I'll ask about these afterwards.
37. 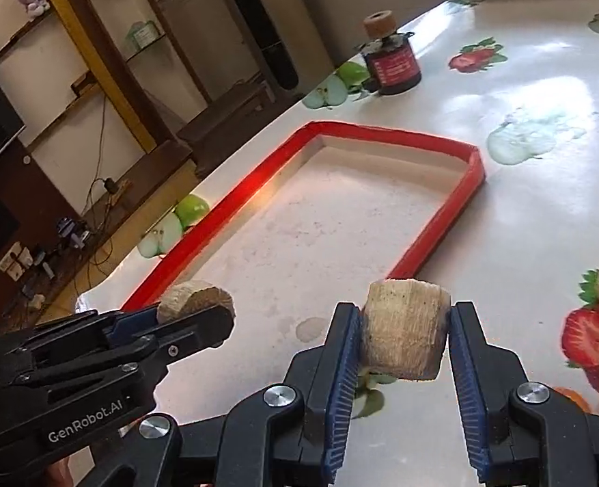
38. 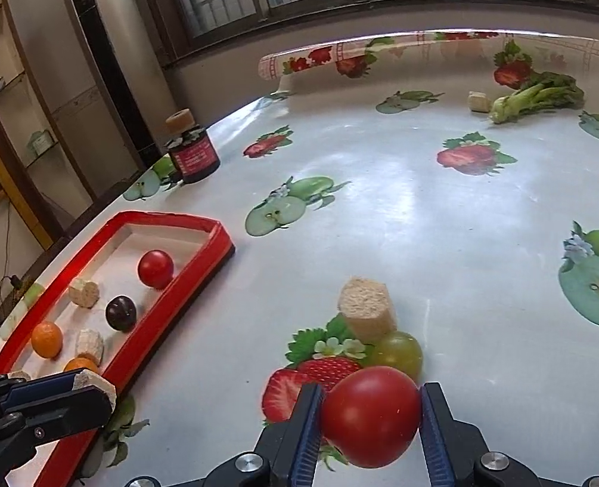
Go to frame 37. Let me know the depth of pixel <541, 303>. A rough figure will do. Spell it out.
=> twenty centimetres
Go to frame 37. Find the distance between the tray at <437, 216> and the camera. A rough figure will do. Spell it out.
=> twenty-five centimetres
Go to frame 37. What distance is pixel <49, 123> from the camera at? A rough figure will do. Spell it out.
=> one hundred seventy-seven centimetres
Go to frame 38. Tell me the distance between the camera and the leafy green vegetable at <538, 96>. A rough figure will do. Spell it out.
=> thirty-four centimetres
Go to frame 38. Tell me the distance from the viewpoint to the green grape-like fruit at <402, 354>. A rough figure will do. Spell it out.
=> sixteen centimetres
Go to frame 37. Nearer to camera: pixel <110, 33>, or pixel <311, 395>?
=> pixel <311, 395>
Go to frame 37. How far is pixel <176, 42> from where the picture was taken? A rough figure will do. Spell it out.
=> one hundred eighty-four centimetres
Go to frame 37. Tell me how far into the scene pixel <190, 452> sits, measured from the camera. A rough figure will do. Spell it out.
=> eight centimetres
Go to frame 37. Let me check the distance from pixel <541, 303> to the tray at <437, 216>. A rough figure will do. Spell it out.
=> eight centimetres
